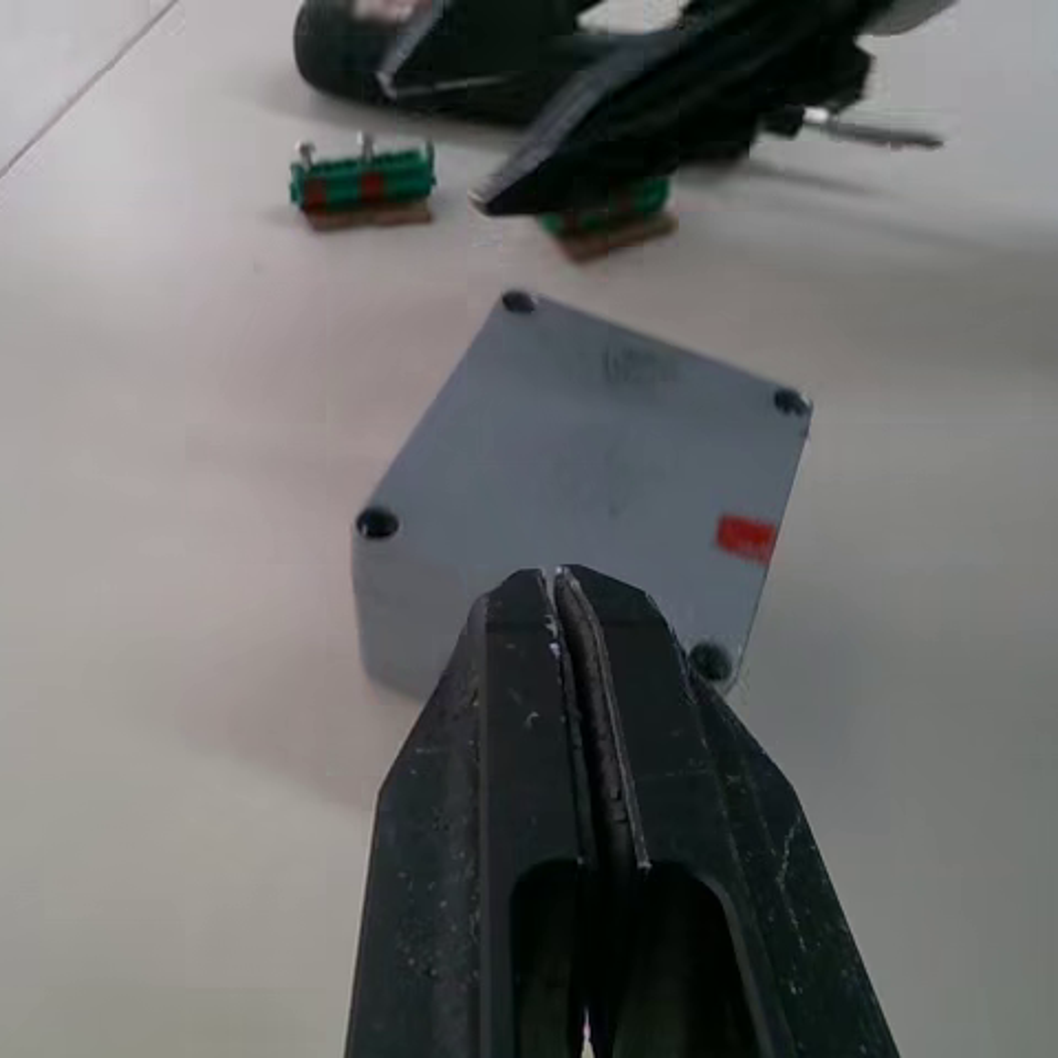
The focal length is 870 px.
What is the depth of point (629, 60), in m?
0.16
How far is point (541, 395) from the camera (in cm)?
16.2
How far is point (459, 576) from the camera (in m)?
0.14
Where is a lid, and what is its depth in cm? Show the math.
Pixel: (611, 452)
Edge pixels: (390, 467), (762, 591)
Size in pixels = √((762 - 390)² + (591 - 467)²) = 392 px
True size ≈ 6.6 cm
Depth = focal length · true size / size in pixels = 870 · 6.6 / 392 = 14.6 cm
